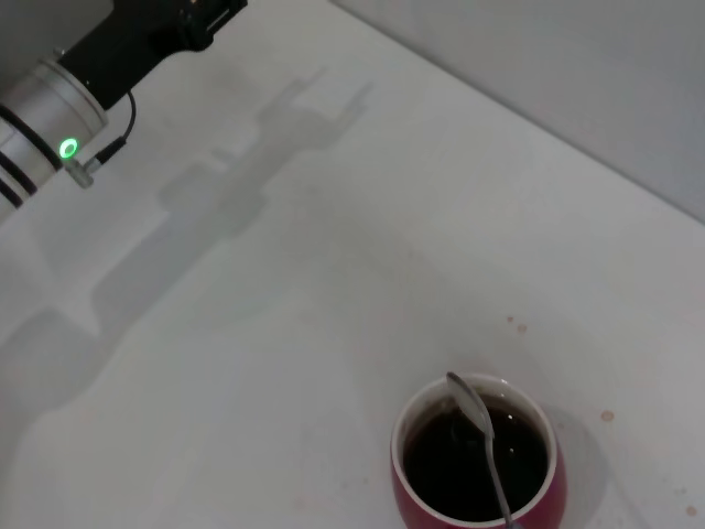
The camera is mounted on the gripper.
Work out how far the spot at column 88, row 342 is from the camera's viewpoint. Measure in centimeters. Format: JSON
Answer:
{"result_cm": 50.9}
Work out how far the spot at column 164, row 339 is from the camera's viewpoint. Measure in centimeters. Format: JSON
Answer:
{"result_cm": 49.7}
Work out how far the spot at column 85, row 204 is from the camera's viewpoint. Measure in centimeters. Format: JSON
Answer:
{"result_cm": 59.5}
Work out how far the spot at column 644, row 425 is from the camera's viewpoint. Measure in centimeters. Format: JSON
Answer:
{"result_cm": 39.5}
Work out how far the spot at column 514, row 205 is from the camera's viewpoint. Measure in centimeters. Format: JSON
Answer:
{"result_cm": 50.2}
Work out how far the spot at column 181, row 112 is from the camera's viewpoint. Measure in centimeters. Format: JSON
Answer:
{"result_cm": 64.0}
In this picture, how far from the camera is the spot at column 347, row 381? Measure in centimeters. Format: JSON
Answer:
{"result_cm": 44.8}
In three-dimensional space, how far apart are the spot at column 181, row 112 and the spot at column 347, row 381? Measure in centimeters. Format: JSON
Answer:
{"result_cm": 33.7}
